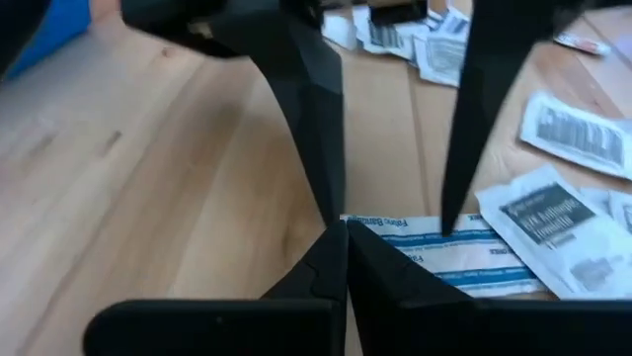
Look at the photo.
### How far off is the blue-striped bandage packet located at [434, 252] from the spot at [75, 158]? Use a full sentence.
Going straight from the spot at [75, 158] to the blue-striped bandage packet located at [434, 252] covers 0.15 m.

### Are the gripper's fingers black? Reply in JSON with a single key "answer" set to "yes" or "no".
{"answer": "yes"}

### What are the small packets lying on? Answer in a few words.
A wooden surface

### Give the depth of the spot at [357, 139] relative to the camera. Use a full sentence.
The spot at [357, 139] sits 0.15 m from the camera.

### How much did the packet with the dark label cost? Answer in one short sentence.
The photo doesn't show what that packet cost, so I can't tell.

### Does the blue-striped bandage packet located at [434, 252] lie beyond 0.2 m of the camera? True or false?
false

